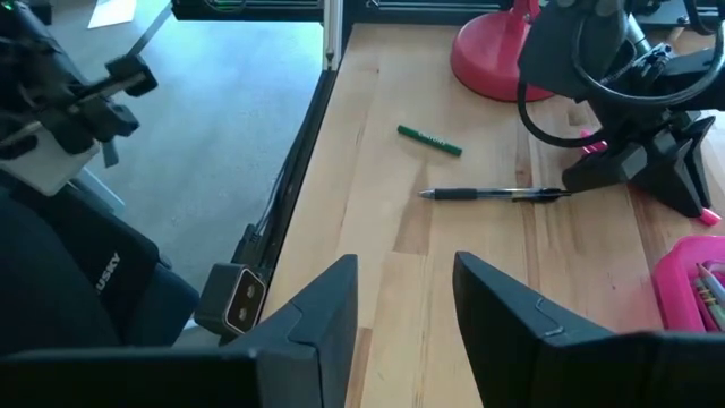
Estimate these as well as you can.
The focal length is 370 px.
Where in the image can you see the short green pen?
x=431, y=138
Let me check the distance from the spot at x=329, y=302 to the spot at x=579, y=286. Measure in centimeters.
29.1
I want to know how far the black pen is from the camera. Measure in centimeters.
34.4
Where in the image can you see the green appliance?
not in this picture
